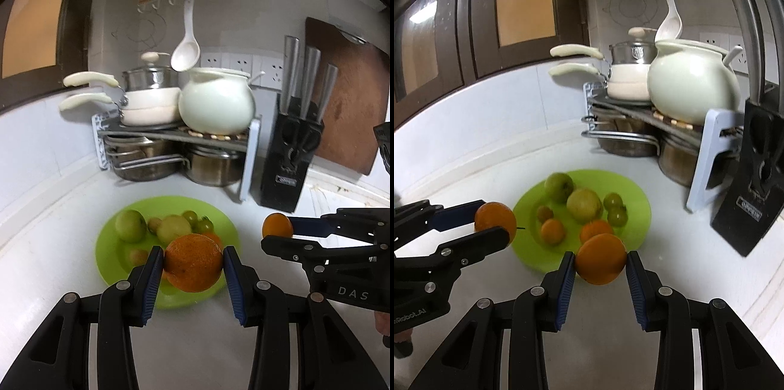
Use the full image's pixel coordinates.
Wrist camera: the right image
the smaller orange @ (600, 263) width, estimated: 3 cm
